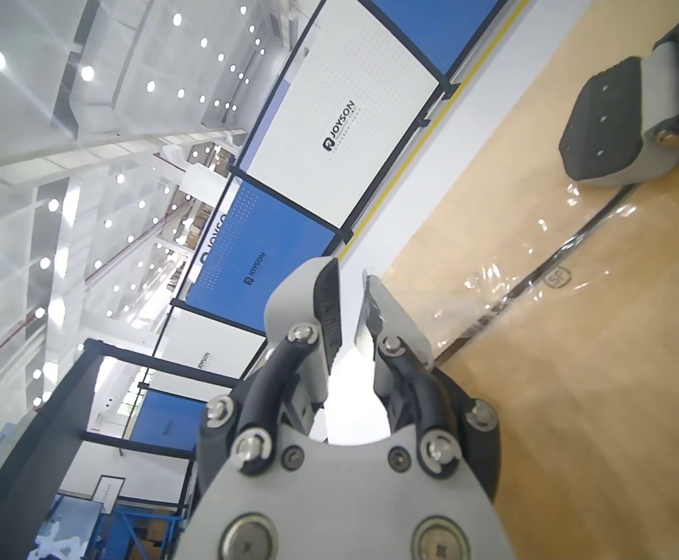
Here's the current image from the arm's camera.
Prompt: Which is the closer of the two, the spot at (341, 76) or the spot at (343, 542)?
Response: The spot at (343, 542)

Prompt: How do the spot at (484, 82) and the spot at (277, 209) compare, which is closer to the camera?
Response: The spot at (484, 82)

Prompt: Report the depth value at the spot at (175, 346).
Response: ~2.34 metres

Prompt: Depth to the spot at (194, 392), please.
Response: ~2.51 metres

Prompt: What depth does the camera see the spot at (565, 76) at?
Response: ~0.15 metres

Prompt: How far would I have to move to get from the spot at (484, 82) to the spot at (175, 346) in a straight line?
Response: ~3.33 metres

